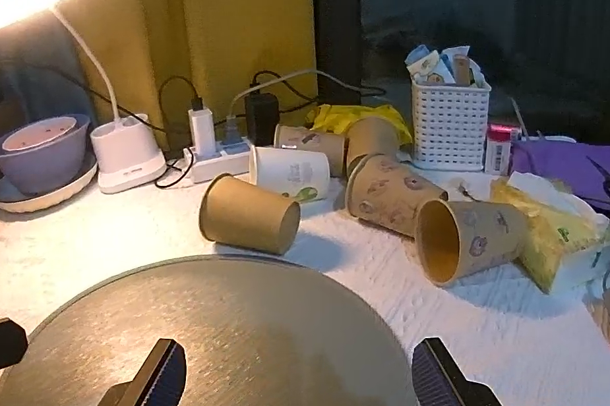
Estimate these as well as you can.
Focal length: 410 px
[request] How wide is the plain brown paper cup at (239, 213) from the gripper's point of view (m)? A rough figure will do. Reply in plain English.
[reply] Approximately 0.06 metres.
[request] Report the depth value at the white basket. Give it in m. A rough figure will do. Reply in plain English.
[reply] I'd estimate 0.48 metres.
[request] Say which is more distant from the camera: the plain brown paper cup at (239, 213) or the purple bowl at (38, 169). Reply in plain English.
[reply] I'd go with the purple bowl.
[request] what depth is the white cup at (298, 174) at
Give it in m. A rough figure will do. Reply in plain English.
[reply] The white cup at (298, 174) sits about 0.43 metres away.
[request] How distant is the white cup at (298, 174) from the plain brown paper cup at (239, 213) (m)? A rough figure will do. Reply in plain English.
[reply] I get 0.10 metres.
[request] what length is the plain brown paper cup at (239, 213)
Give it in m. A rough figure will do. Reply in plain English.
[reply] Roughly 0.09 metres at its longest.
